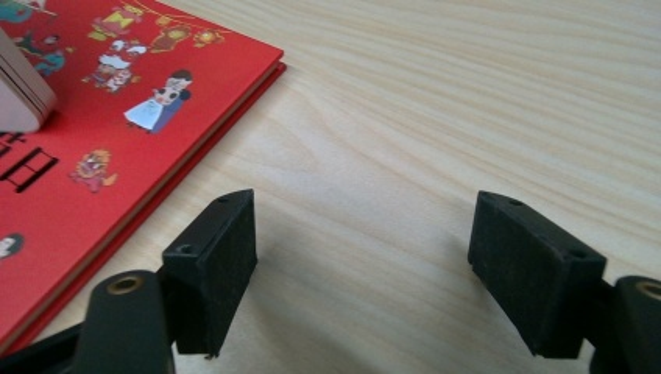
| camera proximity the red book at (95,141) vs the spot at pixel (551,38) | The red book at (95,141) |
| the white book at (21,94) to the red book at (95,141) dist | 2.5 cm |
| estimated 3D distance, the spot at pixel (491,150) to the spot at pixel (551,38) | 7.6 cm |
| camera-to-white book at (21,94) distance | 10.8 cm |
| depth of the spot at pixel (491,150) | 12.4 cm |
